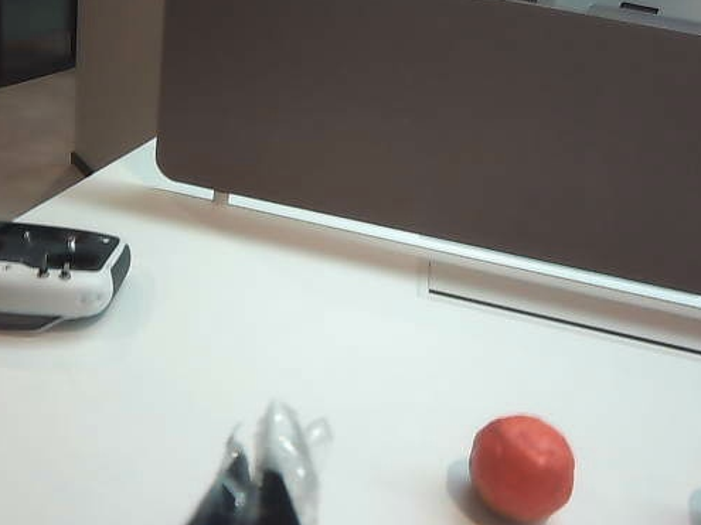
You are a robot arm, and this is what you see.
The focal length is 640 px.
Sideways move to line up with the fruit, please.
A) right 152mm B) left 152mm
A) right 152mm
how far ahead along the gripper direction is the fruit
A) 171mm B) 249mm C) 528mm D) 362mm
B) 249mm
